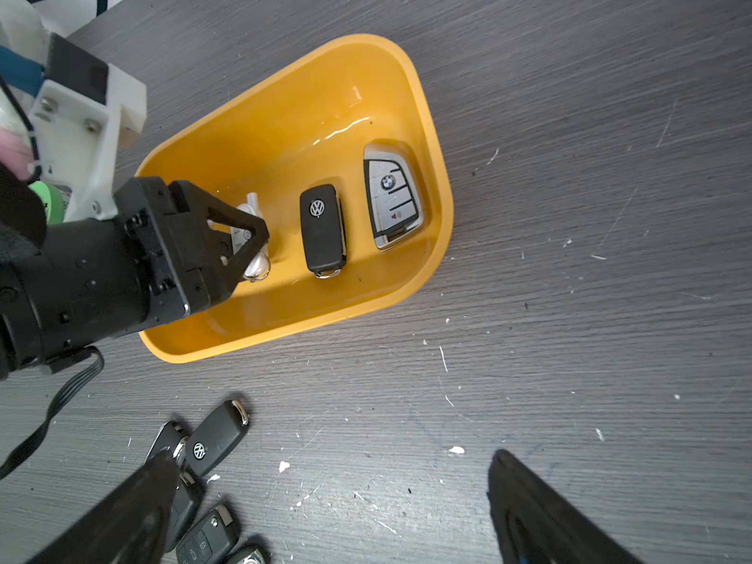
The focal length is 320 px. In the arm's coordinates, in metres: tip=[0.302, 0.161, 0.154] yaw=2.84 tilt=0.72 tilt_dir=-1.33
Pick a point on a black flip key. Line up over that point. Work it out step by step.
Black flip key: pixel (319, 202)
Going straight down, the gripper lands at: (426, 387)
Gap right in the picture ≈ -0.073 m
Gap up in the picture ≈ 0.128 m
Picture right, in the arm's axes = (cos(yaw), sin(yaw)) = (cos(2.84), sin(2.84)) = (-0.955, 0.297)
Picture up, in the arm's axes = (-sin(yaw), cos(yaw)) = (-0.297, -0.955)
Move = gap right × picture right + gap up × picture up = -0.073 × (-0.955, 0.297) + 0.128 × (-0.297, -0.955) = (0.032, -0.144) m
New position = tip + move = (0.302, 0.161) + (0.032, -0.144) = (0.334, 0.017) m
Length of the move = √(0.032² + (-0.144)²) = 0.148 m
Lined up already (within 0.02 m)? 0.148 ≥ 0.02, so no
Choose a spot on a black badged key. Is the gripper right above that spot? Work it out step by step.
Black badged key: pixel (222, 429)
Going straight down, the gripper lands at: (426, 387)
Gap right in the picture ≈ -0.169 m
Gap up in the picture ≈ -0.042 m
Picture right, in the arm's axes = (cos(yaw), sin(yaw)) = (cos(2.84), sin(2.84)) = (-0.955, 0.297)
Picture up, in the arm's axes = (-sin(yaw), cos(yaw)) = (-0.297, -0.955)
Move = gap right × picture right + gap up × picture up = -0.169 × (-0.955, 0.297) + (-0.042) × (-0.297, -0.955) = (0.174, -0.010) m
New position = tip + move = (0.302, 0.161) + (0.174, -0.010) = (0.476, 0.151) m
Length of the move = √(0.174² + (-0.010)²) = 0.174 m
Lined up (within 0.02 m)? 0.174 ≥ 0.02, so no
